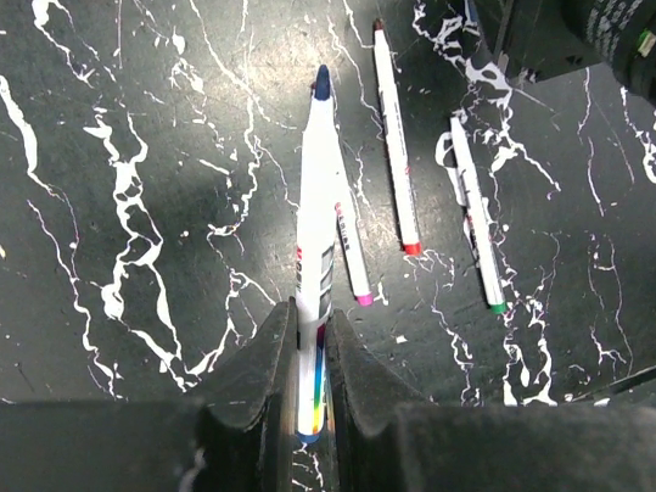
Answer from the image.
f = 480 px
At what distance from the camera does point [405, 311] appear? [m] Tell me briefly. The camera is separated from point [405, 311] by 0.308 meters.
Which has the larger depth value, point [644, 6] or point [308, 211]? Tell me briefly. Given point [644, 6] and point [308, 211], the farther one from the lens is point [644, 6].
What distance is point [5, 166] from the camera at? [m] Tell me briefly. The distance between the lens and point [5, 166] is 0.245 meters.
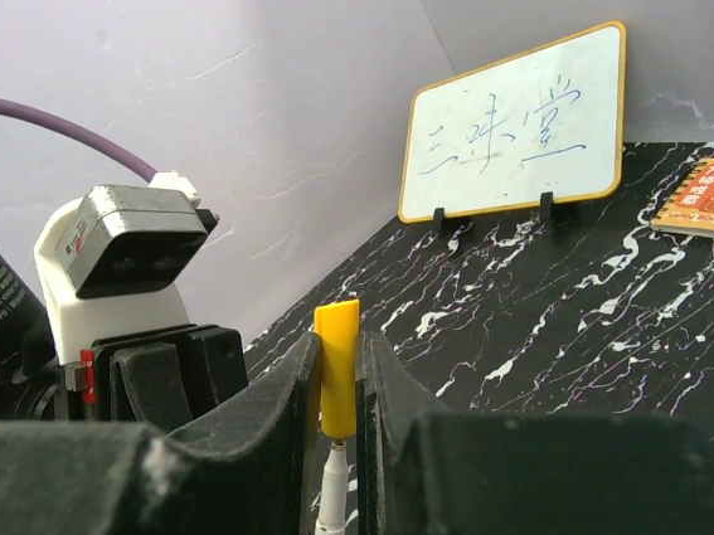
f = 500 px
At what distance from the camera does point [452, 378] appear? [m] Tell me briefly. The camera is separated from point [452, 378] by 0.463 meters.
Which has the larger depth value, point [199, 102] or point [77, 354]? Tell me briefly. Given point [199, 102] and point [77, 354], the farther one from the lens is point [199, 102].
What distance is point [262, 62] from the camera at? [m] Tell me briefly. The distance between the lens and point [262, 62] is 0.691 meters.
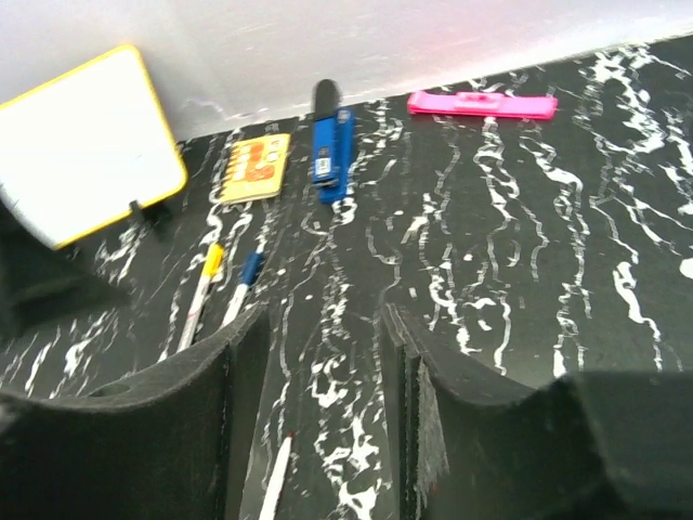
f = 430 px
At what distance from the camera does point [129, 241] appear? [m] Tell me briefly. The camera is separated from point [129, 241] by 0.557 meters.
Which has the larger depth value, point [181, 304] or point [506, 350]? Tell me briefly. Given point [181, 304] and point [506, 350], the farther one from the lens is point [181, 304].
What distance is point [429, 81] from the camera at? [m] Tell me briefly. The distance between the lens and point [429, 81] is 0.538 meters.
